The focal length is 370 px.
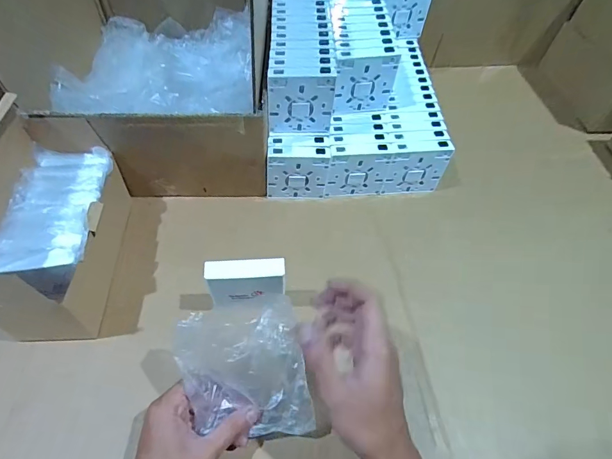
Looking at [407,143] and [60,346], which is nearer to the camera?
[60,346]

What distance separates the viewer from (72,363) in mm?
397

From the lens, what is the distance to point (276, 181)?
53.3cm

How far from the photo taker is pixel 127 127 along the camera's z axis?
43.9cm

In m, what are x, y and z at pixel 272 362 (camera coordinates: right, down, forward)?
(-0.032, 0.125, 0.348)

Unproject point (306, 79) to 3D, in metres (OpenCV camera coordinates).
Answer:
(-0.001, -0.185, 0.460)

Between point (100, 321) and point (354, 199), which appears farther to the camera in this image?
point (354, 199)

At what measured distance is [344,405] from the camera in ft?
0.910

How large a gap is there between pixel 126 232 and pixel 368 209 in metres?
0.357

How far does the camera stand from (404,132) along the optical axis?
543 millimetres

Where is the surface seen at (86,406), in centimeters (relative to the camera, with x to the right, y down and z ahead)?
(-23.7, 19.1, 38.2)

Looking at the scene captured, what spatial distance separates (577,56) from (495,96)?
0.157m

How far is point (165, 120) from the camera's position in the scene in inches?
17.38

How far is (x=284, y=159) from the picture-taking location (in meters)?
0.504

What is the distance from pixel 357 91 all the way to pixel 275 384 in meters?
0.397

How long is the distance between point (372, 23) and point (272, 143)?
0.742 feet

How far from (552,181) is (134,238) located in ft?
2.107

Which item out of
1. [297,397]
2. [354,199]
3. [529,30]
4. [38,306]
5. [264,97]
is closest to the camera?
[297,397]

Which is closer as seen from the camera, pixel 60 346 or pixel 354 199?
pixel 60 346

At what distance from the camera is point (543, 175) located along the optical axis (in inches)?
24.83

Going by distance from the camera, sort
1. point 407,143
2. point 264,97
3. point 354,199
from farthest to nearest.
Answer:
point 354,199
point 407,143
point 264,97

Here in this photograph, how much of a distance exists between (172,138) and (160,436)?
33.8cm

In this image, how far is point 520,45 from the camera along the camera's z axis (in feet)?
2.550
